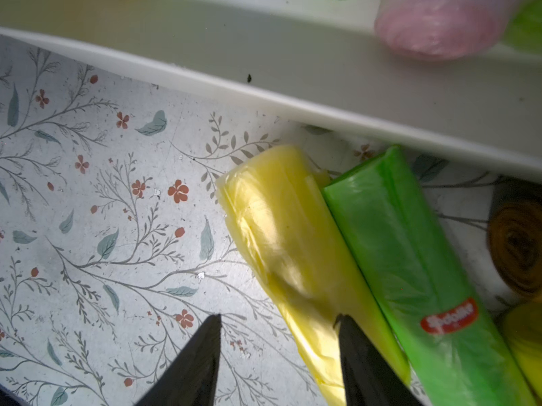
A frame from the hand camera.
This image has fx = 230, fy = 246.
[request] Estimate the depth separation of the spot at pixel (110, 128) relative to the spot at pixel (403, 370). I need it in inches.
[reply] 2.8
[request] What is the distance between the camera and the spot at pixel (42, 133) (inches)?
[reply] 8.0
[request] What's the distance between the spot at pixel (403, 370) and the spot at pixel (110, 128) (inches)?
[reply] 9.6
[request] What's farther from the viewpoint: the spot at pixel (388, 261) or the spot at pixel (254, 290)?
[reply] spot at pixel (254, 290)
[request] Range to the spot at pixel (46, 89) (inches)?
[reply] 7.7
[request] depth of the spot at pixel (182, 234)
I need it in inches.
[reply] 7.0
